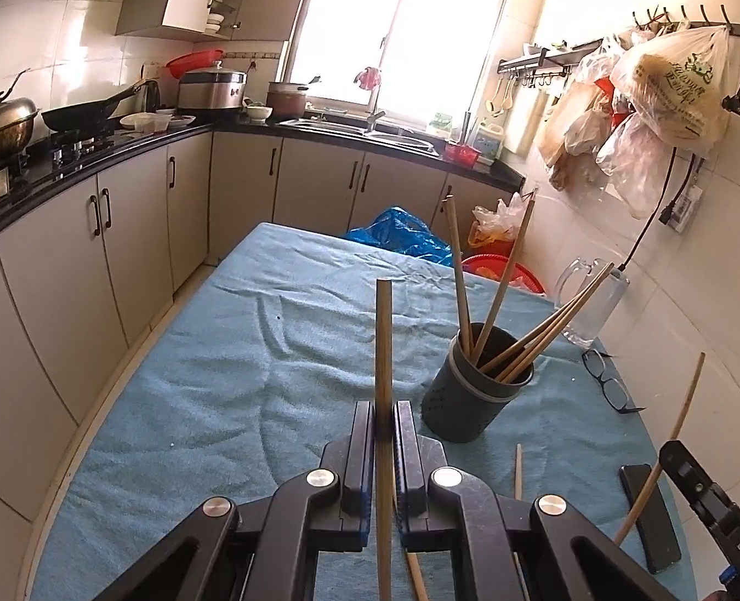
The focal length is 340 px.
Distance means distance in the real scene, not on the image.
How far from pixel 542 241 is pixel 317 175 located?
0.980m

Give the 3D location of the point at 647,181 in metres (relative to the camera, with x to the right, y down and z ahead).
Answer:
(0.638, -0.294, 0.552)

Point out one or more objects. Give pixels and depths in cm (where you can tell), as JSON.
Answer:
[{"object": "dark grey cylindrical utensil holder", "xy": [472, 398], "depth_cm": 27.7}, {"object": "desk", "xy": [195, 376], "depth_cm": 30.4}, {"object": "pale wooden chopstick", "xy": [384, 376]}]

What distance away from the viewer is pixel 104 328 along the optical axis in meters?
0.885

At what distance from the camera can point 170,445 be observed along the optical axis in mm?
235

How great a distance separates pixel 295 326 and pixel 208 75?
1.426 meters

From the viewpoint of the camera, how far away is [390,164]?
4.530 ft

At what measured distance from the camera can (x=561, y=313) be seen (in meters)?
0.285

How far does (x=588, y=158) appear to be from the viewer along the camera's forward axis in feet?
2.663

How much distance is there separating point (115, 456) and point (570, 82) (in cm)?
158.7

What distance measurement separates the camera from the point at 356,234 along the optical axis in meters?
0.895

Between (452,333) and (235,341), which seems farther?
(452,333)

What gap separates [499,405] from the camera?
27.7cm

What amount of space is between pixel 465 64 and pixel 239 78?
1.259 meters

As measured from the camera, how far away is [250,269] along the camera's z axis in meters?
0.481

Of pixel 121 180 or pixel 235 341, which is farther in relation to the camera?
pixel 121 180

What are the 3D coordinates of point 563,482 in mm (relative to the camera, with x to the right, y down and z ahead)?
(215, 200, 289)
